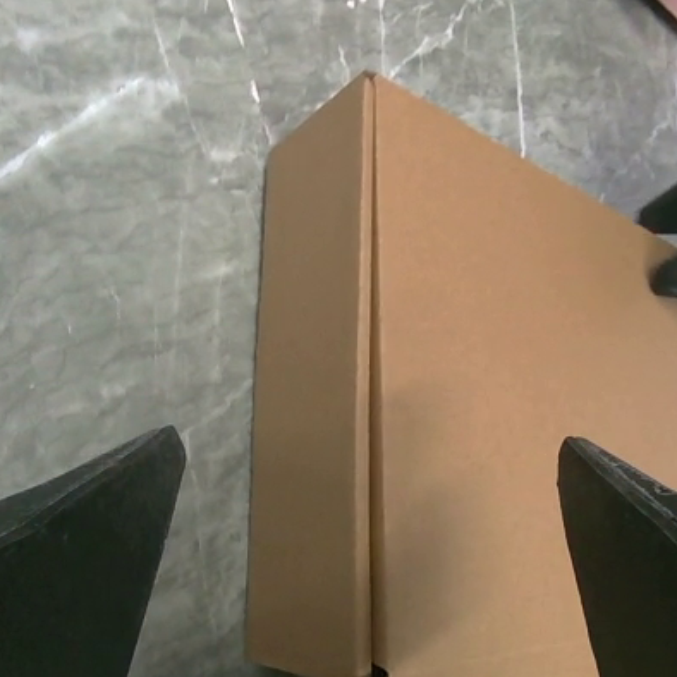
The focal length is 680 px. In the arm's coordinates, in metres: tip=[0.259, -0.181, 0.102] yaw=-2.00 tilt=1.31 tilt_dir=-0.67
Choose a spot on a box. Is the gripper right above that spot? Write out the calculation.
Box: at (461, 317)
Spot straight below the gripper: (187, 492)
Gap right in the picture: about 0.057 m
Gap up in the picture: about 0.056 m
Picture right, in the arm's axes = (cos(yaw), sin(yaw)) = (cos(-2.00), sin(-2.00)) = (-0.416, -0.909)
Picture up, in the arm's axes = (-sin(yaw), cos(yaw)) = (0.909, -0.416)
Move = gap right * picture right + gap up * picture up = 0.057 * (-0.416, -0.909) + 0.056 * (0.909, -0.416) = (0.027, -0.075) m
Goal = tip + move = (0.259, -0.181) + (0.027, -0.075) = (0.286, -0.256) m
Length of the move = sqrt(0.027^2 + (-0.075)^2) = 0.080 m
Lined up (within 0.02 m)? 0.080 >= 0.02, so no
